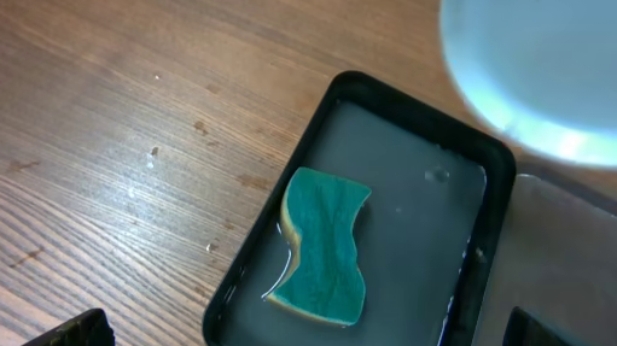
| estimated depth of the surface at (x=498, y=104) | 25.3 centimetres |
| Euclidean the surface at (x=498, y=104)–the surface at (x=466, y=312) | 16.8 centimetres |
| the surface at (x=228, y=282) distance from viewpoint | 30.3 centimetres |
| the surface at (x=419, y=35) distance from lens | 46.1 centimetres |
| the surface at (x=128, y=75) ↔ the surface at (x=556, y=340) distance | 39.0 centimetres |
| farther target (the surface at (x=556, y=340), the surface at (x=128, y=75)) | the surface at (x=128, y=75) |
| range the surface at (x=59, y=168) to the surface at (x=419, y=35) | 39.4 centimetres |
